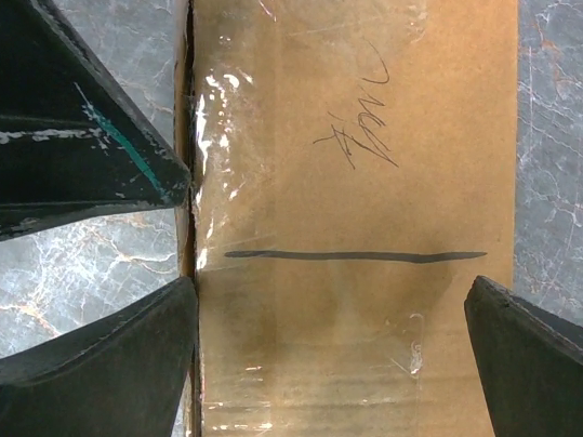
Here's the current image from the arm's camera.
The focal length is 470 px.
Give the depth of the point at (499, 275) relative to the camera. (Unit: cm) Number only. 15.7
The point at (346, 120) is how far from the camera? (Unit: cm) Number only. 15.4
What distance is the point at (207, 372) from the camera at? (Unit: cm) Number only. 15.6
From the viewpoint of this shot, is the point at (220, 226) under 8cm away? No.
Which one's further back, the point at (21, 313) or the point at (368, 269)? point at (21, 313)
